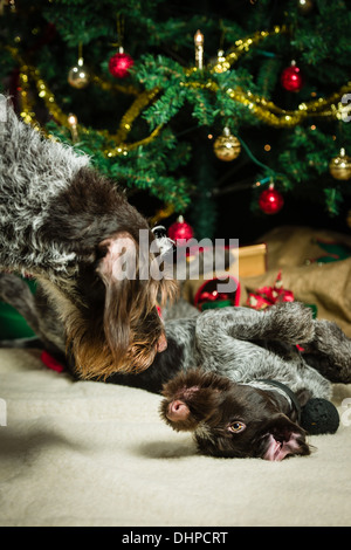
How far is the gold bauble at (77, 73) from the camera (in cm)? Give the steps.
Endpoints: (80, 57), (80, 89)
Physical span: about 16.1 cm
Span in the image = 89 - 57 = 32 px
Focal length: about 560 px
Distance from the camera = focal length * physical span / span in the image = 560 * 16.1 / 32 = 281.8 cm
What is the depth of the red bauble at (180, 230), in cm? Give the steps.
Endpoints: (177, 217), (192, 237)
Physical span: about 13.7 cm
Span in the image = sqrt((192 - 177)^2 + (237 - 217)^2) = 25 px
Distance from the camera = focal length * physical span / span in the image = 560 * 13.7 / 25 = 306.9 cm
